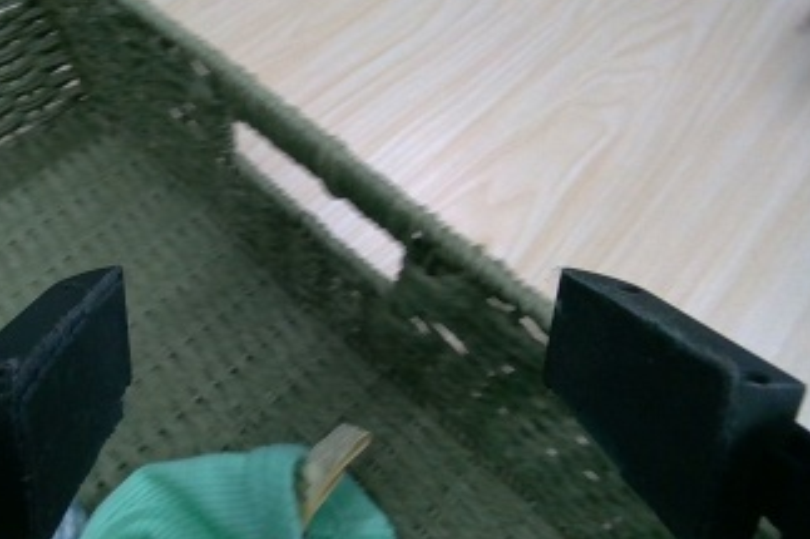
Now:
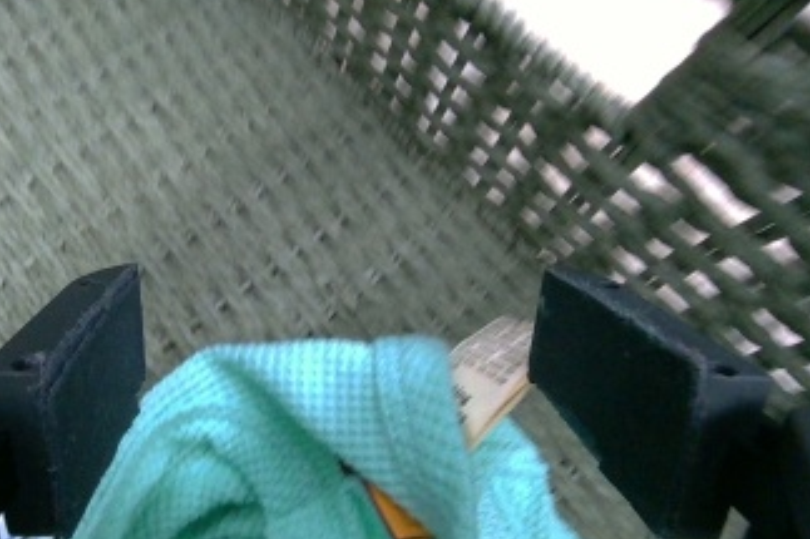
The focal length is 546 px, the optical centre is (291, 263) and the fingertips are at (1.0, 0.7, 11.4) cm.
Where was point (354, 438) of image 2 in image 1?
[236, 520]
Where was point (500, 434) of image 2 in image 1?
[359, 509]
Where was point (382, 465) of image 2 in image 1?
[254, 536]
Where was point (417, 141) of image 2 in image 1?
[298, 292]
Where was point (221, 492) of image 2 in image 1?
out of view
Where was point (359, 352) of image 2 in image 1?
[239, 460]
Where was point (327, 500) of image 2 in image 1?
out of view
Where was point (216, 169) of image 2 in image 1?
[154, 325]
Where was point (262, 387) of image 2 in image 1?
[180, 491]
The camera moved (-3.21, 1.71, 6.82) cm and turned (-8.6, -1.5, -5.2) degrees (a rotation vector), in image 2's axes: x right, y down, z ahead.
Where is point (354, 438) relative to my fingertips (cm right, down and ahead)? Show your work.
Match in image 1: (236, 520)
Lens distortion: small
Corrected for the turn = (236, 520) rotated by (8.6, 1.5, 5.2) degrees = (235, 420)
Shift in x = 235 − 354 = -119 px
Pixels from centre = 235 − 291 = -56 px
Depth = (focal length × move right − pixels from centre × move ahead) ÷ shift = (546 × (-3.21) − (-56) × 6.82) ÷ (-119) = (-1752.66 − (-381.92)) ÷ (-119) = -1370.74 ÷ (-119) = 11.5 cm
Right of the camera = (x − centre x) × depth ÷ focal length = (354 − 291) × 11.5 ÷ 546 = 1.3 cm
Down from the camera = (y − centre y) × depth ÷ focal length = (438 − 263) × 11.5 ÷ 546 = 3.7 cm
Offset = (right, down, depth) − fingertips = (1.3, 3.7, 11.5) − (1.0, 0.7, 11.4) = (0.3, 3.0, 0.1) cm
If I closed now, would that point be between the fingertips? no
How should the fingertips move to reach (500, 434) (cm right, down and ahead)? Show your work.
Match in image 1: (359, 509)
Lens distortion: small
Corrected for the turn = (359, 509) rotated by (8.6, 1.5, 5.2) degrees = (352, 422)
Shift in x = 352 − 500 = -148 px
Pixels from centre = 352 − 291 = 61 px
Depth = (focal length × move right − pixels from centre × move ahead) ÷ shift = (546 × (-3.21) − 61 × 6.82) ÷ (-148) = (-1752.66 − 416.02) ÷ (-148) = -2168.68 ÷ (-148) = 14.7 cm
Right of the camera = (x − centre x) × depth ÷ focal length = (500 − 291) × 14.7 ÷ 546 = 5.6 cm
Down from the camera = (y − centre y) × depth ÷ focal length = (434 − 263) × 14.7 ÷ 546 = 4.6 cm
Offset = (right, down, depth) − fingertips = (5.6, 4.6, 14.7) − (1.0, 0.7, 11.4) = (4.6, 3.9, 3.3) cm
If I closed now, would that point be between the fingertips? no
